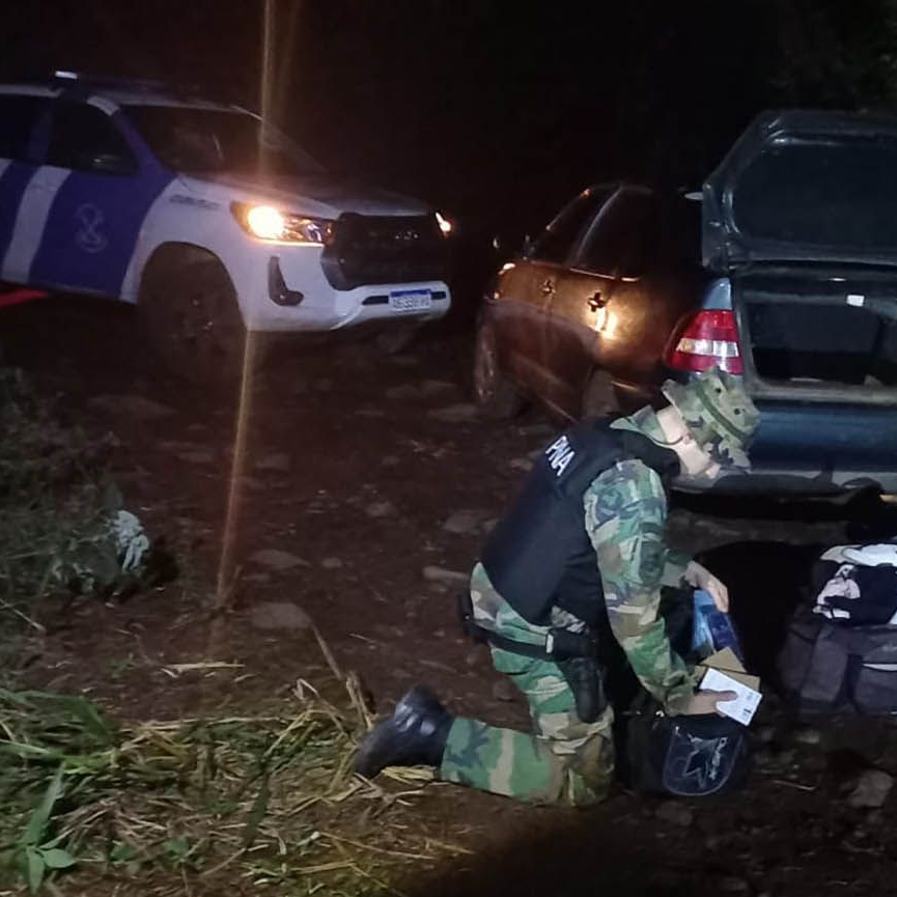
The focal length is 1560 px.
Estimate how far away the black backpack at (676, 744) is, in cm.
424.6
